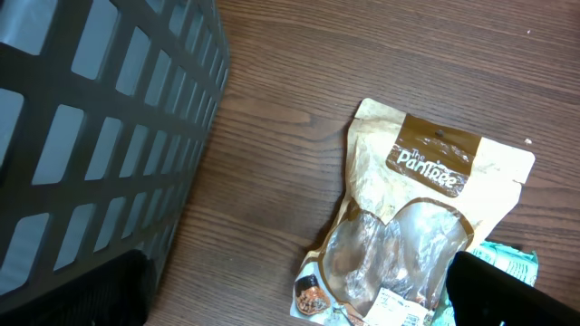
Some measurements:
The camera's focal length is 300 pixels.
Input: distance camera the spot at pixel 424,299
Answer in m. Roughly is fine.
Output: 0.27 m
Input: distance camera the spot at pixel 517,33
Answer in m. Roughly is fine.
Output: 0.30 m
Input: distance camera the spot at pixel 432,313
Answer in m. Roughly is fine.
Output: 0.27 m
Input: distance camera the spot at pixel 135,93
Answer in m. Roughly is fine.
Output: 0.14 m
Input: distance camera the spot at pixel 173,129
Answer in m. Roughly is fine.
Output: 0.21 m
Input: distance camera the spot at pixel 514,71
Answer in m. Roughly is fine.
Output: 0.30 m
